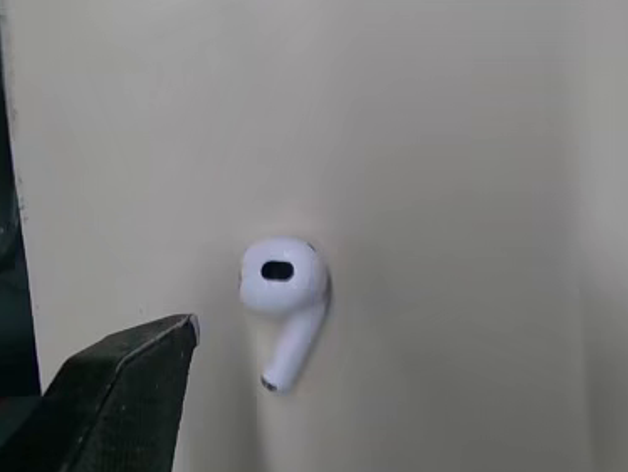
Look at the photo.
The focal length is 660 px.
Measured from the camera, point (205, 22) is 13.1 centimetres away.
Measured from the camera, point (204, 2) is 13.0 centimetres away.
Measured from the camera, point (430, 170) is 13.3 centimetres away.
Measured from the camera, point (227, 412) is 13.7 centimetres away.
Measured from the camera, point (104, 395) is 7.1 centimetres away.
Measured from the camera, point (603, 214) is 13.4 centimetres away.
From the lens, point (588, 86) is about 13.1 centimetres away.
